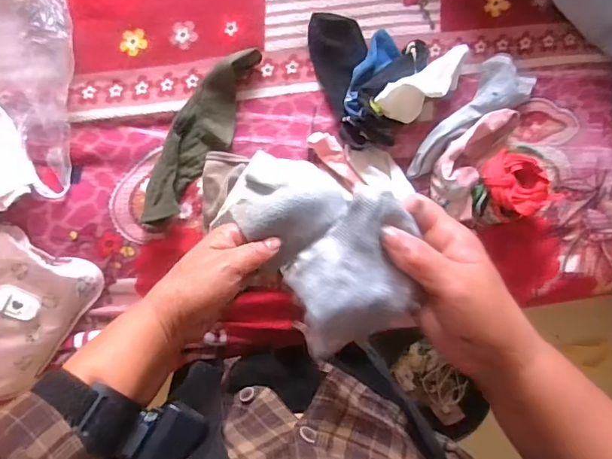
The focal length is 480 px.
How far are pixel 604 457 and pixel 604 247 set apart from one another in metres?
0.60

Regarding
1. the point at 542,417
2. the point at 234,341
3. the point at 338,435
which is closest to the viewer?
the point at 542,417

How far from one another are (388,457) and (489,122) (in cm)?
53.8

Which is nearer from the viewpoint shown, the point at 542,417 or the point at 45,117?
the point at 542,417

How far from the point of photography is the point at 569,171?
736mm

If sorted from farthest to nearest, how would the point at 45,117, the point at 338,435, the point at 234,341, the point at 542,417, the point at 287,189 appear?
the point at 234,341 → the point at 45,117 → the point at 287,189 → the point at 338,435 → the point at 542,417

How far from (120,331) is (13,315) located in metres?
0.45

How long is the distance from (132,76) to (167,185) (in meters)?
0.17

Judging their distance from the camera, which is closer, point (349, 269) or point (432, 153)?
point (349, 269)

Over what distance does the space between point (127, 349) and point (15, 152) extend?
0.48 m

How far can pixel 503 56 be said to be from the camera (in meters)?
0.70

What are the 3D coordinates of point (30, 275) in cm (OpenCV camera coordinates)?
(-37.7, 6.3, 66.3)

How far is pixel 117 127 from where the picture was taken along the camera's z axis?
0.70m

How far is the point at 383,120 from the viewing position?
687mm

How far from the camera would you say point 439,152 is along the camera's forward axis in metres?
0.70

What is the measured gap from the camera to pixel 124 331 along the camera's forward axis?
32.3 cm

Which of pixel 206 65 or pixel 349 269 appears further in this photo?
pixel 206 65

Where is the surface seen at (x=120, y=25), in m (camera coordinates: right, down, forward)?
(-0.265, -0.293, 0.697)

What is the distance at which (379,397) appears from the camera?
1.376 feet

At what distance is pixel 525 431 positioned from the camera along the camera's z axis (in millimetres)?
276

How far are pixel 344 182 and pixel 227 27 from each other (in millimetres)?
280

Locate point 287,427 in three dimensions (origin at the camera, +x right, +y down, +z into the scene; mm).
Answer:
(-12, 128, 308)

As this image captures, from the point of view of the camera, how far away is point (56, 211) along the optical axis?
27.02 inches
